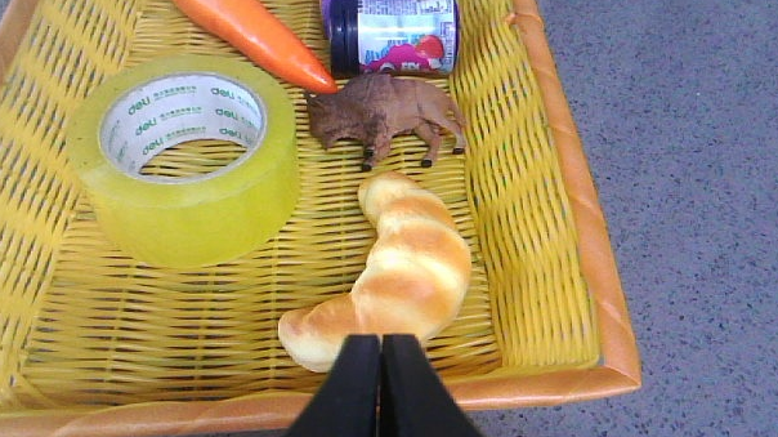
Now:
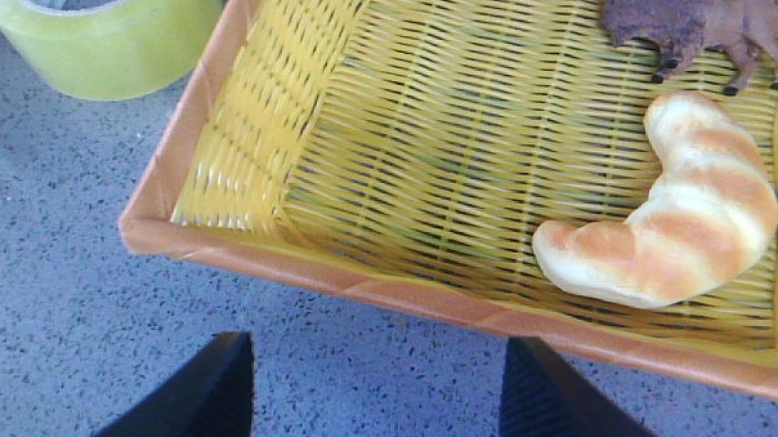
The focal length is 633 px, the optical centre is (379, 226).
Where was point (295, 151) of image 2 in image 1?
[31, 314]
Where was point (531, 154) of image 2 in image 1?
[271, 256]
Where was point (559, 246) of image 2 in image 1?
[296, 332]
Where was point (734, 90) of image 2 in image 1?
[429, 162]
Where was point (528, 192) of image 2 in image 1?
[273, 291]
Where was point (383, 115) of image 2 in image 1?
[122, 257]
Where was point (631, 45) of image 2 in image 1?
[342, 145]
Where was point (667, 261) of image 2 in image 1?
[384, 316]
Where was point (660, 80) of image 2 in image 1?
[369, 168]
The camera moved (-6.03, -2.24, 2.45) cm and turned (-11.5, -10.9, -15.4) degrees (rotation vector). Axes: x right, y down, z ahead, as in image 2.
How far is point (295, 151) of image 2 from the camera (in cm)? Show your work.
Match in image 1: (31, 314)
Lens distortion: small
Corrected for the turn = (31, 314) rotated by (11.5, 10.9, 15.4) degrees = (179, 112)
Shift in x = 179 - 295 = -116 px
Pixels from centre = 179 - 379 = -200 px
Depth = (focal length * move right - pixels from centre * move ahead) / shift = (633 * (-6.03) - (-200) * 2.45) / (-116) = (-3816.99 - (-490)) / (-116) = -3326.99 / (-116) = 28.7 cm
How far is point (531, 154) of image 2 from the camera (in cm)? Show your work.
Match in image 1: (271, 256)
Lens distortion: small
Corrected for the turn = (271, 256) rotated by (11.5, 10.9, 15.4) degrees = (404, 116)
Shift in x = 404 - 531 = -127 px
Pixels from centre = 404 - 379 = 25 px
Depth = (focal length * move right - pixels from centre * move ahead) / shift = (633 * (-6.03) - 25 * 2.45) / (-127) = (-3816.99 - 61.25) / (-127) = -3878.24 / (-127) = 30.5 cm
